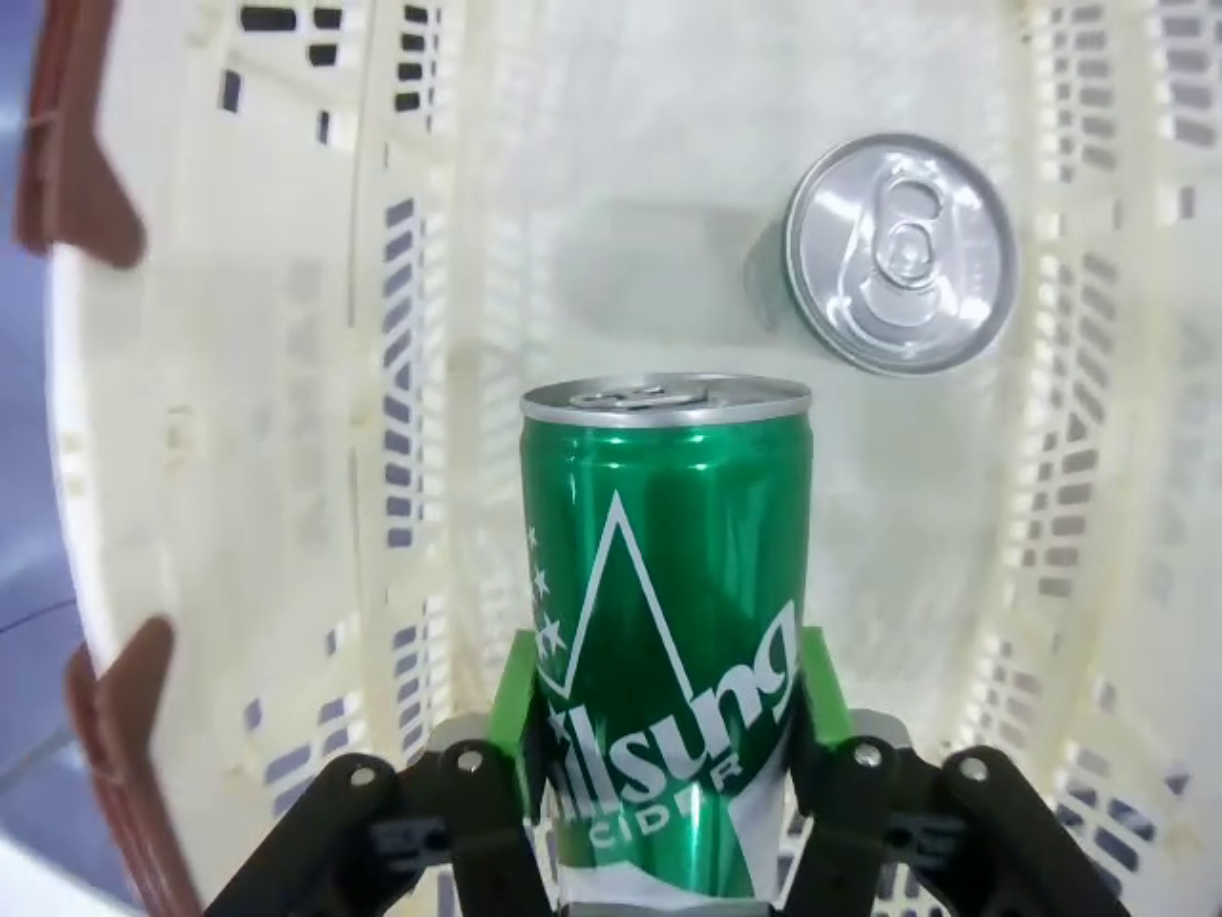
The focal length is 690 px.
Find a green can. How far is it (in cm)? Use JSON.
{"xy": [669, 478], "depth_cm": 9.9}
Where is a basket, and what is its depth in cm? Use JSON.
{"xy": [375, 218], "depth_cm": 19.1}
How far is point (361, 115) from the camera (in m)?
0.173
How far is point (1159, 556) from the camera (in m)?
0.146
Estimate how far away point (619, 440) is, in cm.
9.9
